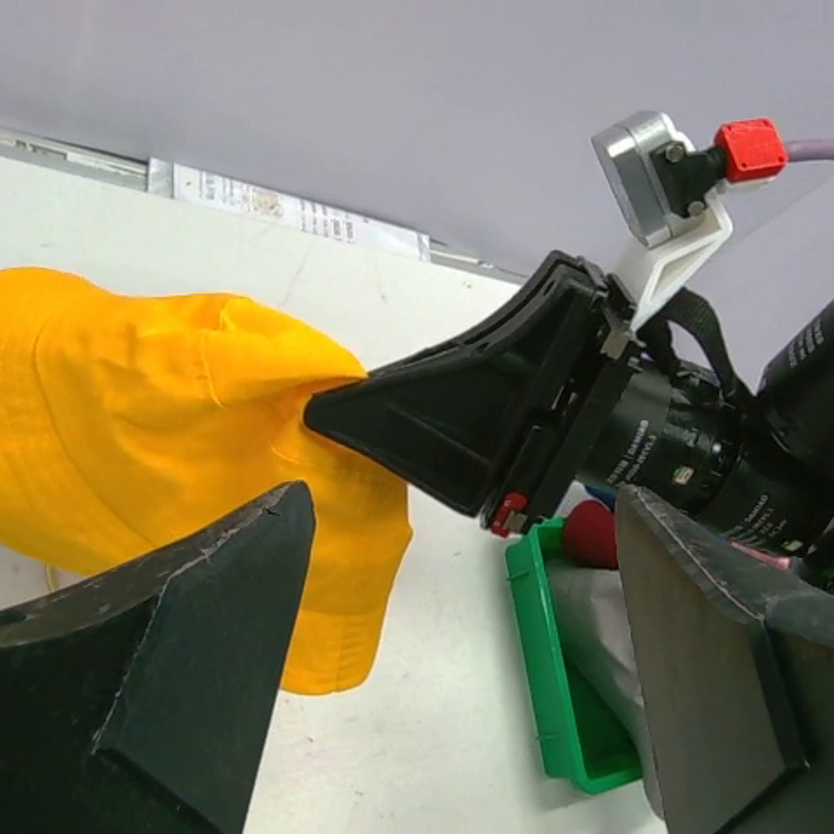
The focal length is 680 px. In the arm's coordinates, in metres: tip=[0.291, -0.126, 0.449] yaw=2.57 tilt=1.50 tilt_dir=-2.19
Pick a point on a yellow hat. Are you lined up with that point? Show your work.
Yellow hat: at (113, 421)
Going straight down, the gripper lands at: (89, 746)
Gap right in the picture ≈ -0.064 m (measured in the arm's xy plane; from this camera angle, the point appears right of the landing spot)
Gap up in the picture ≈ 0.078 m
Picture right, in the arm's axes = (cos(yaw), sin(yaw)) = (cos(2.57), sin(2.57)) = (-0.841, 0.541)
Picture up, in the arm's axes = (-sin(yaw), cos(yaw)) = (-0.541, -0.841)
Move = gap right · picture right + gap up · picture up = -0.064 · (-0.841, 0.541) + 0.078 · (-0.541, -0.841) = (0.012, -0.100) m
New position = tip + move = (0.291, -0.126) + (0.012, -0.100) = (0.303, -0.226) m
Length of the move = √(0.012² + (-0.100)²) = 0.101 m
Lined up (within 0.02 m)? 0.101 ≥ 0.02, so no
